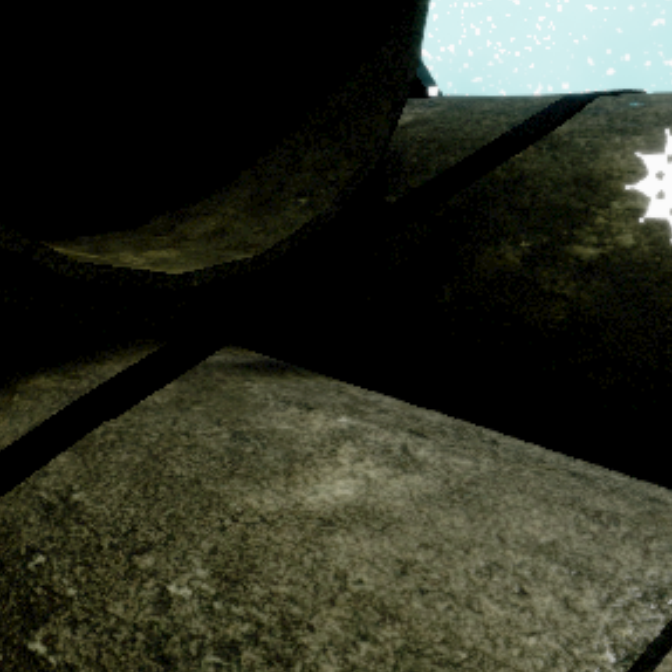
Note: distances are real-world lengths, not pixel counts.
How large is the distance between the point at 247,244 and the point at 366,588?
1.44m

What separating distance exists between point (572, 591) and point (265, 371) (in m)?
1.11

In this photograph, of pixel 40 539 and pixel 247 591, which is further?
pixel 40 539

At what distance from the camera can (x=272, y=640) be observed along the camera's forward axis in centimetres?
96

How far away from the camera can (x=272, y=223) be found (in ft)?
7.69

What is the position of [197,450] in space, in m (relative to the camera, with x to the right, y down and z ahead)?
(-0.26, 0.22, 1.40)

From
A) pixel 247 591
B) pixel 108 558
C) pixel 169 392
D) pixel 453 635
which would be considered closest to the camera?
pixel 453 635

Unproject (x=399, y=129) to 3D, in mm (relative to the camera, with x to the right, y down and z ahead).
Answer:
(247, -786, 2973)

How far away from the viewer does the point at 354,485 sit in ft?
4.07

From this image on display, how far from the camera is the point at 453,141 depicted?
2734mm

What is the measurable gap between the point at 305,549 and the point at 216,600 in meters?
0.15

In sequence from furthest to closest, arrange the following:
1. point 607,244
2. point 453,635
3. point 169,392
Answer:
1. point 607,244
2. point 169,392
3. point 453,635

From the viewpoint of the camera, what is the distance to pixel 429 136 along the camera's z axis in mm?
2824

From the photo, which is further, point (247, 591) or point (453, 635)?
point (247, 591)

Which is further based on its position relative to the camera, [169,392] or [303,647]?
[169,392]

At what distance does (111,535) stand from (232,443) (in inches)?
11.2

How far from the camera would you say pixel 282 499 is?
1.21 m

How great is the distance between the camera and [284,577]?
1.05m

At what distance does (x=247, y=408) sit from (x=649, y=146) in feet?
4.83

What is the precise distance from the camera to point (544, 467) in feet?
4.49

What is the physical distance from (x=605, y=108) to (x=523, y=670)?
2177mm

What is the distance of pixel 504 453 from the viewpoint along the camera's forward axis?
143 centimetres

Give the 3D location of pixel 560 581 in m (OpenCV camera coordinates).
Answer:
(0.30, 0.33, 0.97)
